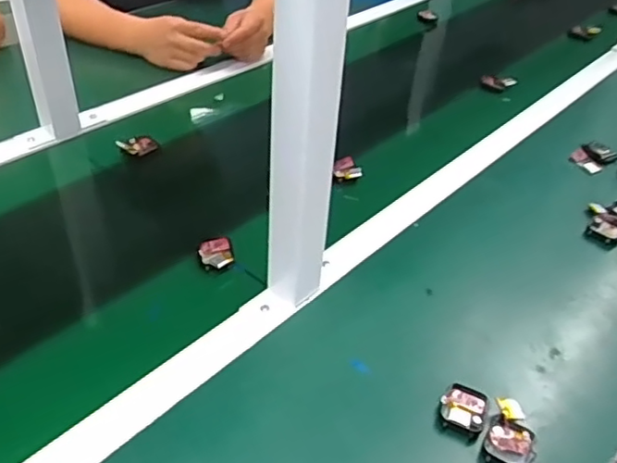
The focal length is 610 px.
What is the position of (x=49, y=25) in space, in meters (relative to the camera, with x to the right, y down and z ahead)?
(-0.309, -0.245, 0.724)

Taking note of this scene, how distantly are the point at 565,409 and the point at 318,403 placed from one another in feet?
0.70

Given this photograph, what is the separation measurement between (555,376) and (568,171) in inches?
13.13

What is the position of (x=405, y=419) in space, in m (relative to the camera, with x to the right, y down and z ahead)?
(0.083, 0.159, 0.518)

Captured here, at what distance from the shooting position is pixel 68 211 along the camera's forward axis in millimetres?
890

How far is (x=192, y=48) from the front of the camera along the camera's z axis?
3.112 ft

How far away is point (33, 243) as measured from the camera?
1.11 m

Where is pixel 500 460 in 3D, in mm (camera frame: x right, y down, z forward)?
(152, 181, 480)

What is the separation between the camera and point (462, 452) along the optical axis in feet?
1.62

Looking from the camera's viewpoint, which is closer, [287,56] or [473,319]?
[287,56]

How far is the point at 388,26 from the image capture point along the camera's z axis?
1689mm

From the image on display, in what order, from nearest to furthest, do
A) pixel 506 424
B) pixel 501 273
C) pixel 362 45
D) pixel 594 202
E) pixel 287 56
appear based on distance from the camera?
pixel 287 56 < pixel 506 424 < pixel 501 273 < pixel 594 202 < pixel 362 45

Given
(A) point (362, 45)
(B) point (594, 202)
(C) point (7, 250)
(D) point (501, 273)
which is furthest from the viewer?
(A) point (362, 45)

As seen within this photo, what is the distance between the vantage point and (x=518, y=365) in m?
0.56

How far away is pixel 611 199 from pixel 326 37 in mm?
491

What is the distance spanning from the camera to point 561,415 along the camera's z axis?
52.2 cm

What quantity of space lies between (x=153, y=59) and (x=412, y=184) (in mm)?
489

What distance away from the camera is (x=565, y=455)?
512mm

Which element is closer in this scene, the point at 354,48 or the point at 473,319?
the point at 473,319

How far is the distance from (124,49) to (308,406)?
70.4cm

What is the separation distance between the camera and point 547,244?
0.66 metres

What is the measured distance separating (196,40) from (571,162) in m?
0.58

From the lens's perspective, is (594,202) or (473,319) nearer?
(473,319)
